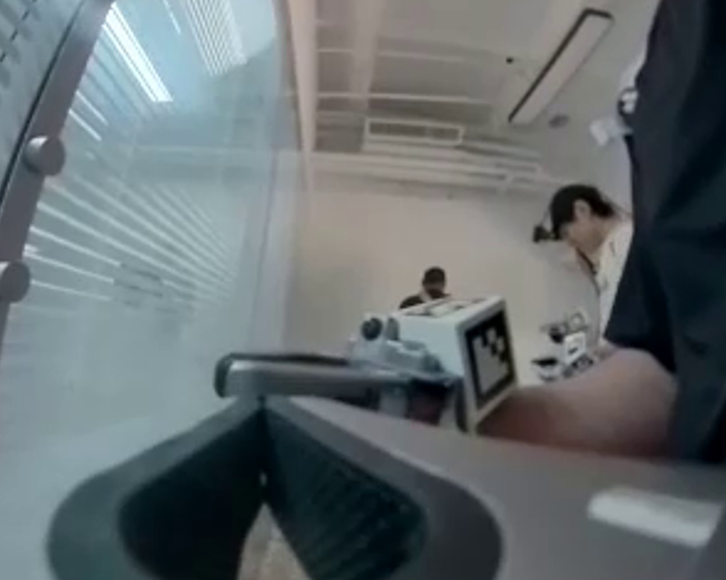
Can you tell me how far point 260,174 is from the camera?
3.935 ft

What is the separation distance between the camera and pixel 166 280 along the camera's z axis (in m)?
0.52

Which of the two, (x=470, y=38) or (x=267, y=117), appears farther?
(x=470, y=38)

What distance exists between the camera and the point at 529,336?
4.00 metres

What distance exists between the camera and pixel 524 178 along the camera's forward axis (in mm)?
3897

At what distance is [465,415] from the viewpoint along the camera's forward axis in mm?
232

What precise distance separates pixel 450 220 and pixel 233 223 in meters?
3.44

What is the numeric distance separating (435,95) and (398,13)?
114.3 cm

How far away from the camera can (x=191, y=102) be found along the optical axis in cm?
52.0

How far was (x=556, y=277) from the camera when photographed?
13.649 feet

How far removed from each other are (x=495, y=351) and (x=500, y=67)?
375.3 centimetres

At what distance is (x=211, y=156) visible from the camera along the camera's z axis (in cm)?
66.1

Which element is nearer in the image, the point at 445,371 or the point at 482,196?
the point at 445,371

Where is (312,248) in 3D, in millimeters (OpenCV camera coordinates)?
(-491, -414, 3719)

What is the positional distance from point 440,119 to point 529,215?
1.45 metres

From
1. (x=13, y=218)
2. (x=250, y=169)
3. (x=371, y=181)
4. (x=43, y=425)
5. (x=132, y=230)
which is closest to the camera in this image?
(x=13, y=218)

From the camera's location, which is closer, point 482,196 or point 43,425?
point 43,425

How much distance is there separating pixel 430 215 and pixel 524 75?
5.467 feet

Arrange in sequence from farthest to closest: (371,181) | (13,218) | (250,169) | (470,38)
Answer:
(371,181) → (470,38) → (250,169) → (13,218)

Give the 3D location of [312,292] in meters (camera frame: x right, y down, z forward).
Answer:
(-0.479, 0.030, 3.644)

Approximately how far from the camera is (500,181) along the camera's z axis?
390.3 centimetres

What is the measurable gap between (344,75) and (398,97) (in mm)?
596

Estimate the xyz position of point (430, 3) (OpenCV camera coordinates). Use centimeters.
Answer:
(66.2, -212.4, 243.6)
